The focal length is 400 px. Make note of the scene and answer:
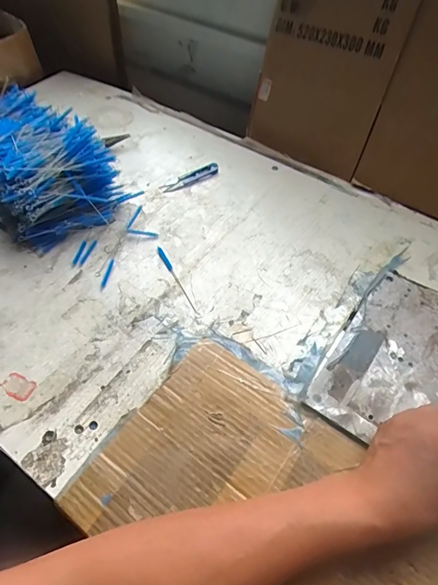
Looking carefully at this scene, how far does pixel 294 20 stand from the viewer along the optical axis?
2.111 feet

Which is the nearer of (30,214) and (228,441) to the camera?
(228,441)

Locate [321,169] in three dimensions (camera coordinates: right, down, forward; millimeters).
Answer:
(178, -214, 699)

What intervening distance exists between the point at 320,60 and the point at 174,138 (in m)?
0.277

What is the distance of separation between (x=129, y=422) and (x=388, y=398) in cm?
27.3

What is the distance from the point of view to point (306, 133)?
705 millimetres

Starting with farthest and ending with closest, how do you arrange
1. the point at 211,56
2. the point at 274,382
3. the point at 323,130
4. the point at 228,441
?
1. the point at 211,56
2. the point at 323,130
3. the point at 274,382
4. the point at 228,441

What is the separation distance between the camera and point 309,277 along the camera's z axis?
0.541 metres

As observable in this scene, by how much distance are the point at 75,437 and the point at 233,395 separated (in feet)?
0.548

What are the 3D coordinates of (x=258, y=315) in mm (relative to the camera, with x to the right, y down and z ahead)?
(49, 29, 501)

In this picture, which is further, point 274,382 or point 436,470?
point 274,382

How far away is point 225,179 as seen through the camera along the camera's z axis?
2.212ft

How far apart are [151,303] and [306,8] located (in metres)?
0.523

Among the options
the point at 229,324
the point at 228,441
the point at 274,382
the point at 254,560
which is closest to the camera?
the point at 254,560

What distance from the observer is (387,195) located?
0.646 m

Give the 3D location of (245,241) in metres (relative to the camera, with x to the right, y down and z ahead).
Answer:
(0.039, -0.074, 0.582)

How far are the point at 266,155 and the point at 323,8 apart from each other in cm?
23.0

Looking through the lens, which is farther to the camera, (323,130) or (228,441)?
(323,130)

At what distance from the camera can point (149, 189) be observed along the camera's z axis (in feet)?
2.160

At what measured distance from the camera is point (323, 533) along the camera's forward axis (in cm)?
31.3

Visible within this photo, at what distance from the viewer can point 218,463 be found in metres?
0.391

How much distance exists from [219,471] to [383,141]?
0.538 m

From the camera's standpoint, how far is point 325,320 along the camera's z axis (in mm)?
499
